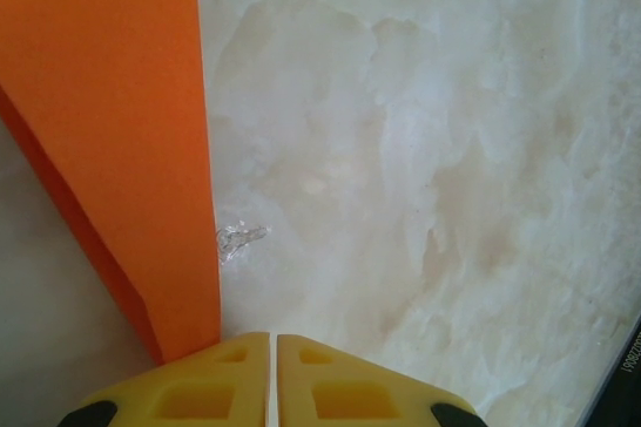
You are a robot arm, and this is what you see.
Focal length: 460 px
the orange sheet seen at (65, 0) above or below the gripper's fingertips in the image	above
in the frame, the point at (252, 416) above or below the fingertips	below
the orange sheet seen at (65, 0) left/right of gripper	left
